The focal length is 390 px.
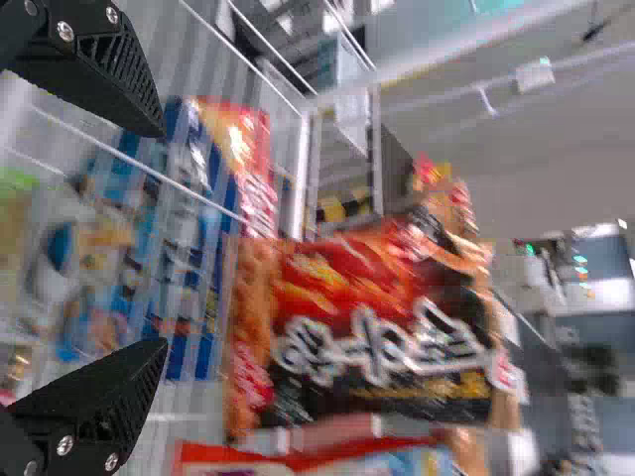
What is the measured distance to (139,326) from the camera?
335 mm

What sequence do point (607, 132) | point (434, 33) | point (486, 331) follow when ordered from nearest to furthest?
point (486, 331) → point (607, 132) → point (434, 33)

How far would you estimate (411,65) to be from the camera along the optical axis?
1.286 ft

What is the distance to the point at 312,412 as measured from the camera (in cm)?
25.9

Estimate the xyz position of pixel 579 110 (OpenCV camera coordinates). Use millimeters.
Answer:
(890, -434, 1336)

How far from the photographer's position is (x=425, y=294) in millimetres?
250

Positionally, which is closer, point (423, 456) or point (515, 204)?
point (423, 456)

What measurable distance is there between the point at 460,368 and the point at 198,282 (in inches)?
9.01

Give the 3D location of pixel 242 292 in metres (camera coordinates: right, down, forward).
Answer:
(-0.059, 0.042, 0.291)

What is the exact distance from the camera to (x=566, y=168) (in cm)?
144.7

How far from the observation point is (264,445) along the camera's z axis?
0.861 feet

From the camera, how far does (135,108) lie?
5.48 inches

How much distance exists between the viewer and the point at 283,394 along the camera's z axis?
263mm

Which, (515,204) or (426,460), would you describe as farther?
(515,204)

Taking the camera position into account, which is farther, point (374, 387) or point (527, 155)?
point (527, 155)

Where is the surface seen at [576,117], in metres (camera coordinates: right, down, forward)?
(0.881, -0.410, 1.338)

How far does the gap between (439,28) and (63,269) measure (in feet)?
6.34

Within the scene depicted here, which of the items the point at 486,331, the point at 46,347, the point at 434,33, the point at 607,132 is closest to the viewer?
the point at 486,331

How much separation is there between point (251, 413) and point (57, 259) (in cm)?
25.1

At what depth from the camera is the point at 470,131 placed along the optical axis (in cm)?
156.6

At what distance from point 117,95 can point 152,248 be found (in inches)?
9.68

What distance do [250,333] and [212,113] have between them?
225 millimetres

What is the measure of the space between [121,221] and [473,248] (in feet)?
1.02
